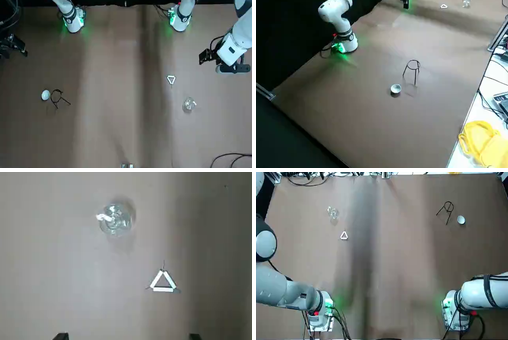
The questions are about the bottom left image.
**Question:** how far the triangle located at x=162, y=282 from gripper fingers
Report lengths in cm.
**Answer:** 42.7

